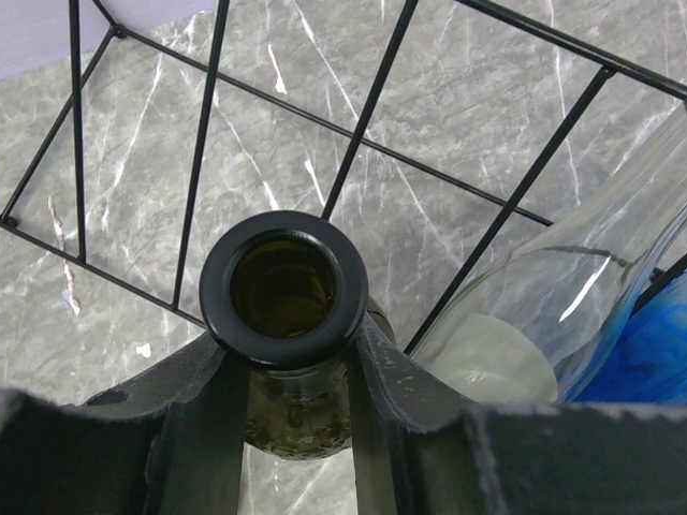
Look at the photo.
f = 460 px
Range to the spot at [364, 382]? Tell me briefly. About 3.8 in from the camera.
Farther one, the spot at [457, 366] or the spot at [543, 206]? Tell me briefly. The spot at [543, 206], by depth.
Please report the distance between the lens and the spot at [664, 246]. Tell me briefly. Depth: 8.1 in.
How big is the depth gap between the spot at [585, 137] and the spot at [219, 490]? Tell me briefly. Estimated 12.1 in.
